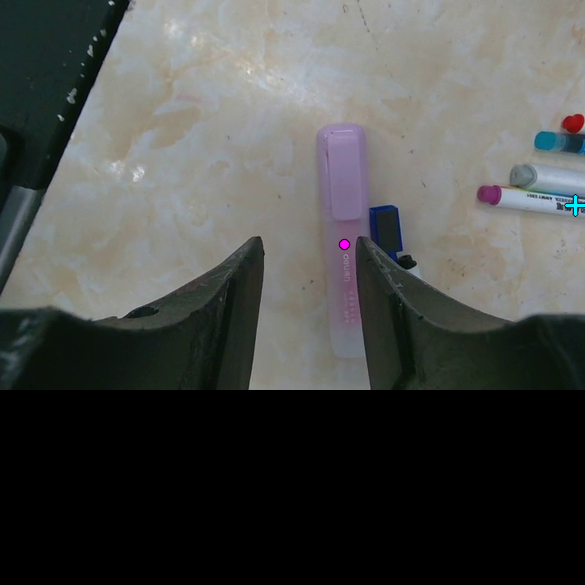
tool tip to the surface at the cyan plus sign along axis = 3 centimeters
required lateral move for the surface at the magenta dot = right
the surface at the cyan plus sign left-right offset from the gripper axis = right 14 centimeters
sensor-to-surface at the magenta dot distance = 17 centimeters
